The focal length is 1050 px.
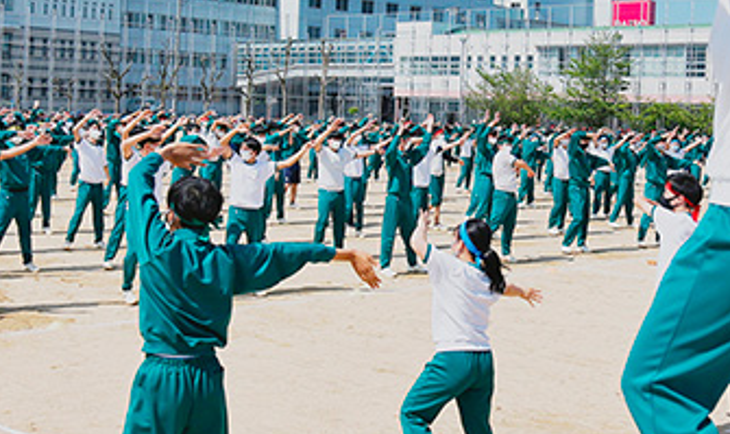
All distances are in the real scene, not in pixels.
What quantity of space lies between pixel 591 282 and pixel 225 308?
1130 cm

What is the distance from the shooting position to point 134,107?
63.2 metres

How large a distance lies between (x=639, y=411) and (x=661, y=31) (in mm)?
51004

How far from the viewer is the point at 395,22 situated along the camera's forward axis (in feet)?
214

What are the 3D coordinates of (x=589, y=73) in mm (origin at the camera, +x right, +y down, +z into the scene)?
(10735, -6876, 49570)

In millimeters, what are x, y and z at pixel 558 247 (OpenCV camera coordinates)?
(3567, 556, 19199)

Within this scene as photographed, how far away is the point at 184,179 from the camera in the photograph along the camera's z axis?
4668mm

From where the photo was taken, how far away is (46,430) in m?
7.52

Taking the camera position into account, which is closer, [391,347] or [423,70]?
[391,347]

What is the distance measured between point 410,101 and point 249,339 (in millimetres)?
49666

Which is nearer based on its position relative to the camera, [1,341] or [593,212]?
[1,341]

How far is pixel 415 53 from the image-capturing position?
196 feet

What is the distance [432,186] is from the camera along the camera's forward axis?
20.6 meters

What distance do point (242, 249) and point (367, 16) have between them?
2639 inches

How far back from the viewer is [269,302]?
1302 centimetres

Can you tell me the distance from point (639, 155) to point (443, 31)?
36529 mm

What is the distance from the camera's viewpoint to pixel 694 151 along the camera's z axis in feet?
86.0

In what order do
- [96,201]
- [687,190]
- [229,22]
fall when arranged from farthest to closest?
[229,22]
[96,201]
[687,190]

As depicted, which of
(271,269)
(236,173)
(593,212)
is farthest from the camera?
(593,212)

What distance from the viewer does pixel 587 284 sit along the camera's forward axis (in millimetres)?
14977

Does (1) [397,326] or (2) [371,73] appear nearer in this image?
(1) [397,326]

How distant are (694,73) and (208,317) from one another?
48359 millimetres

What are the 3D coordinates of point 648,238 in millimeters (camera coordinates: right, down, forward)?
(5772, 442, 21174)
